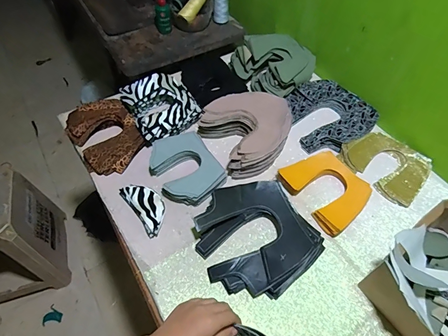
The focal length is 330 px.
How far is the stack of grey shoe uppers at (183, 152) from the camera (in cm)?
65.6
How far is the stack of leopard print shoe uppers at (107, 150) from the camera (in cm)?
70.6
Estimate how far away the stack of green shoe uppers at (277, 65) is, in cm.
80.7
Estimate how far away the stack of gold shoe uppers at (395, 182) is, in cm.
67.5
